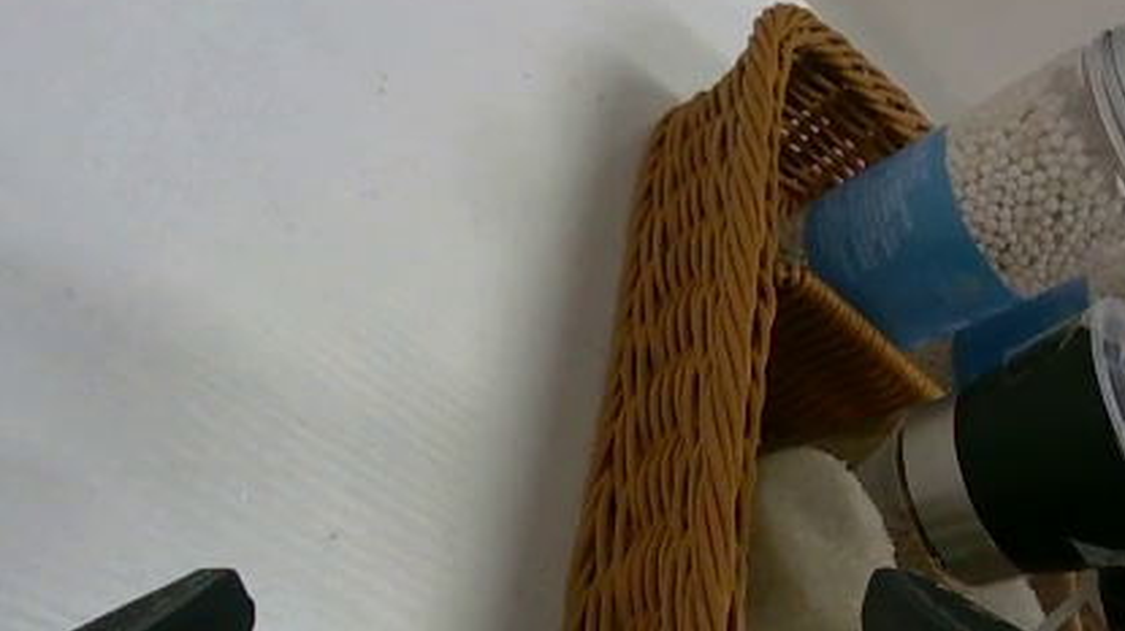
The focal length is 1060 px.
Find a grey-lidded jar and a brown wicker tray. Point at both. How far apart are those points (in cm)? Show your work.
Grey-lidded jar: at (1107, 150), depth ≈ 26.9 cm
Brown wicker tray: at (741, 353), depth ≈ 26.7 cm
Gap in the image plane ≈ 10.8 cm
Depth gap = 26.9 - 26.7 = 0.2 cm
Total distance = √(gap in the image plane² + depth gap²) = √(10.8² + 0.2²) = 10.8 cm
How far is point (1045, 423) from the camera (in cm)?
22.7
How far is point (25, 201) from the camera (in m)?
0.22
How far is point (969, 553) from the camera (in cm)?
25.2
